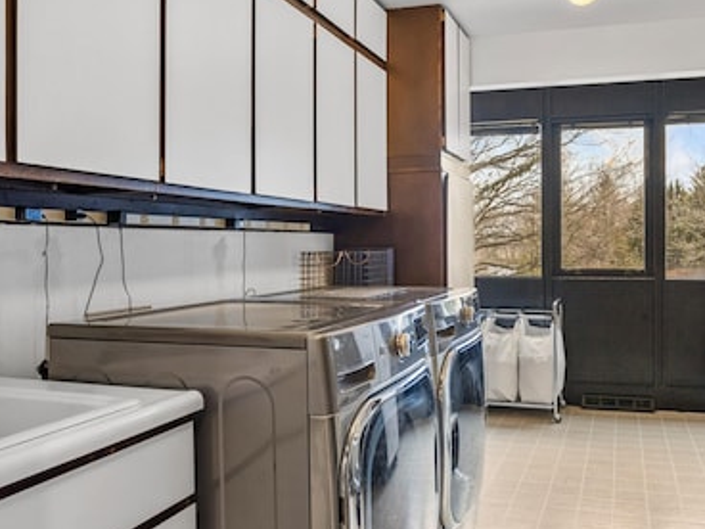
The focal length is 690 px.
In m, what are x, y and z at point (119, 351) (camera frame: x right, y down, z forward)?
(-0.56, 0.21, 1.75)

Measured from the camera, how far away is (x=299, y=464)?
155 centimetres

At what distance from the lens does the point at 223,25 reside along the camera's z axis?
2.25 m

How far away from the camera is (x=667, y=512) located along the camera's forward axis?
299 cm

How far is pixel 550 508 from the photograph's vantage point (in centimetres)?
311

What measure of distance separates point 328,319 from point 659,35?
3050 mm

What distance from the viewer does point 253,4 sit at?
243 cm

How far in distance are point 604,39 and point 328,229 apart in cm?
199

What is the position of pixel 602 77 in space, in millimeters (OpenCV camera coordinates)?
(1488, -1111, 3989)

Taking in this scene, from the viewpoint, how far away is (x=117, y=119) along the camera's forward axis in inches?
71.5

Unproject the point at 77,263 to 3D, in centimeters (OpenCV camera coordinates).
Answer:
(-78, 0, 210)

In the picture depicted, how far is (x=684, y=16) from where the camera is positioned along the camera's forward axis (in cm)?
374

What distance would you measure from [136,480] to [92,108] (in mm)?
881

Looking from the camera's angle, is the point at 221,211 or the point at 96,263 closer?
the point at 96,263

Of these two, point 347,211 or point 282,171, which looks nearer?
point 282,171

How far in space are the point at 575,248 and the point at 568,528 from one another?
275 centimetres

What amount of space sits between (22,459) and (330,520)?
659 mm

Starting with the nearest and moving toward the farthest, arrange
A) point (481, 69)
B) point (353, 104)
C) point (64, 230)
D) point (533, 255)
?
point (64, 230)
point (353, 104)
point (481, 69)
point (533, 255)

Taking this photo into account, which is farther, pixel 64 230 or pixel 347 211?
pixel 347 211

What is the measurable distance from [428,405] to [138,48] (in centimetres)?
128

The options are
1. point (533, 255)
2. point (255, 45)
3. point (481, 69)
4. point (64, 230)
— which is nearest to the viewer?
point (64, 230)

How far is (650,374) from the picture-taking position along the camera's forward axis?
4952mm

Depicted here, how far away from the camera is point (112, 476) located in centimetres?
136
